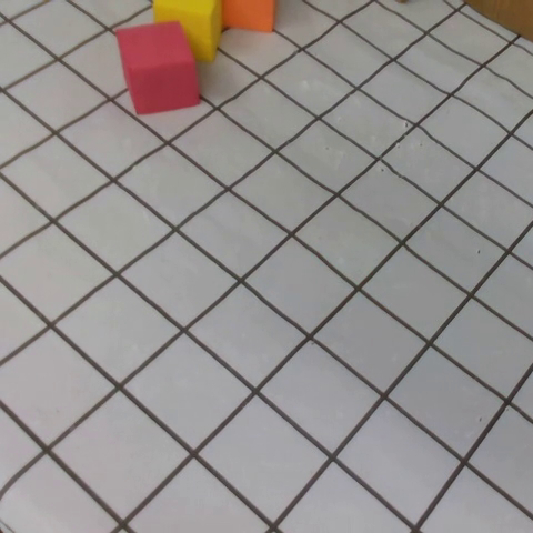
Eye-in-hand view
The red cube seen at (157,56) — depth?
0.378 metres
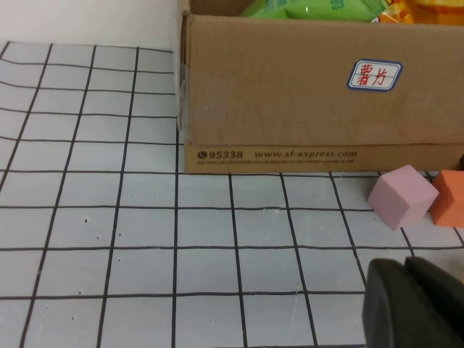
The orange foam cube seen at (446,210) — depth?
0.376 metres
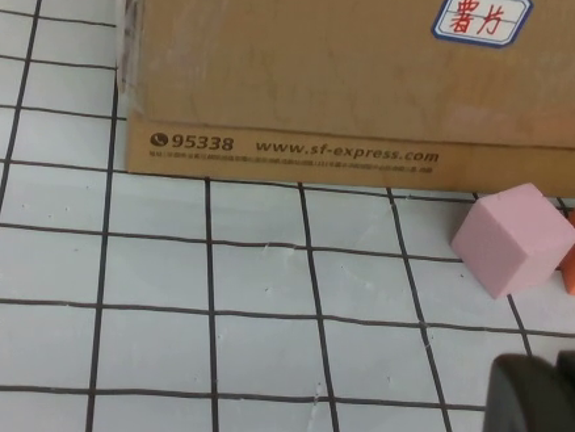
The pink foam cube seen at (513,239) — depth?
0.363 metres
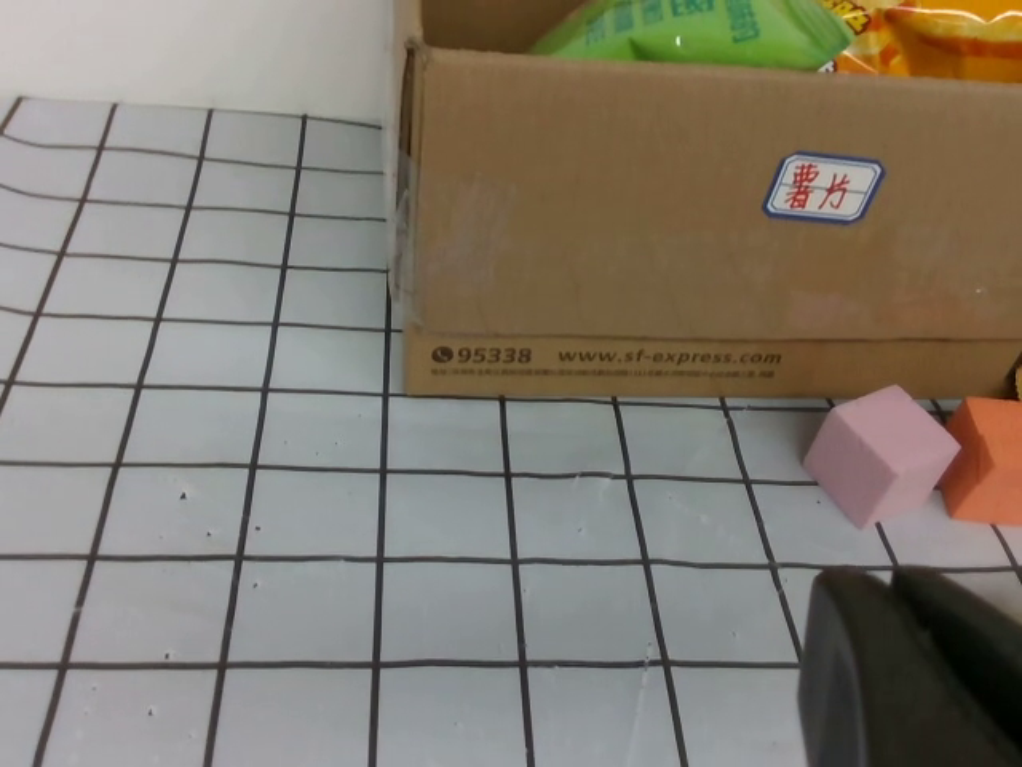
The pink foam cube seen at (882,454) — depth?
0.362 metres
